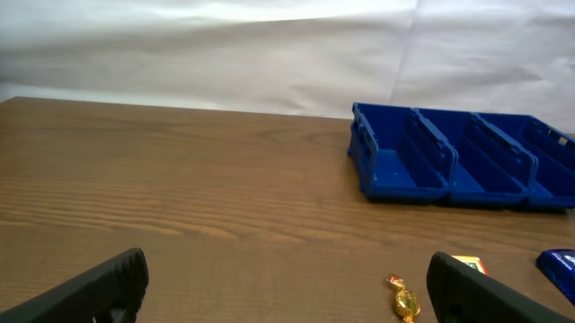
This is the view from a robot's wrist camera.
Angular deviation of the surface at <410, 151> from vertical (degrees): 2 degrees
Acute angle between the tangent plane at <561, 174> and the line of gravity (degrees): 4 degrees
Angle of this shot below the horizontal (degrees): 33 degrees
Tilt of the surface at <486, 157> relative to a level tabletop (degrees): 82 degrees
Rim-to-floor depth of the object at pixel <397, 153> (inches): 3.0 in
